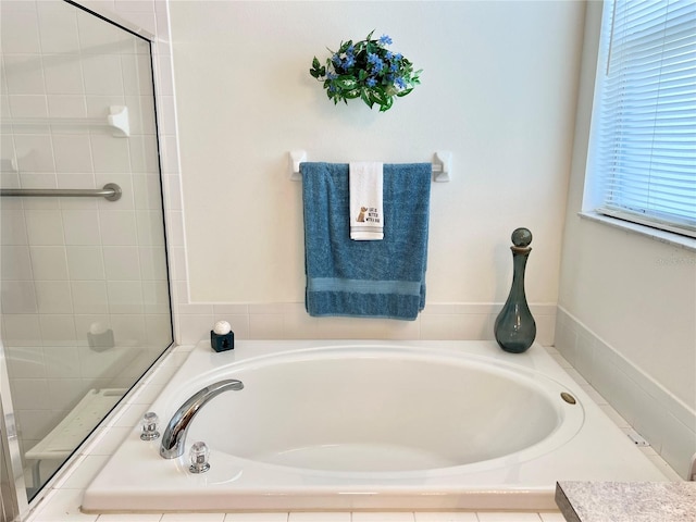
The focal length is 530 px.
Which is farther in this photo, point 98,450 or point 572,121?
point 572,121

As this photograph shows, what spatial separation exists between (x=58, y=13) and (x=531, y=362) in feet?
6.16

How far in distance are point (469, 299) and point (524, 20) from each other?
1.03m

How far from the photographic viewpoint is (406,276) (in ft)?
6.48

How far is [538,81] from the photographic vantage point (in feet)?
6.25

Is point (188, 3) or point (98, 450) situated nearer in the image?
point (98, 450)

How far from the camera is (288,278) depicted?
2061 millimetres

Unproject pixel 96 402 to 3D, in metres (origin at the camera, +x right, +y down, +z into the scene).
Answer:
(-0.77, 0.43, 1.62)

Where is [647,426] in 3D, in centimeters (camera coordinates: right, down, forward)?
(81, 45, 143)

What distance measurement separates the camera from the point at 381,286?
2.00 metres

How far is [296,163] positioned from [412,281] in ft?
2.00

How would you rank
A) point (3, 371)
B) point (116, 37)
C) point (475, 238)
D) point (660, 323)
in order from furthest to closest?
point (475, 238), point (116, 37), point (660, 323), point (3, 371)

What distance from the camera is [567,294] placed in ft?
6.52

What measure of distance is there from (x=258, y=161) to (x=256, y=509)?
1.21m

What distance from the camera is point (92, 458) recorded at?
1.36 meters

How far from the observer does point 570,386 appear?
1.70 m

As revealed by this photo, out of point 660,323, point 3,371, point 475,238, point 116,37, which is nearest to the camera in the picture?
point 3,371

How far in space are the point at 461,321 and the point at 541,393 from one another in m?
0.47

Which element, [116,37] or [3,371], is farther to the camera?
[116,37]

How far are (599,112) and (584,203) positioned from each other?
1.02ft

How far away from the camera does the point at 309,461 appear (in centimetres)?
188

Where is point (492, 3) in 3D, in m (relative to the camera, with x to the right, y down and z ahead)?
(0.50, -0.90, 1.85)

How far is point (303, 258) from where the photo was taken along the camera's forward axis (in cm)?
204
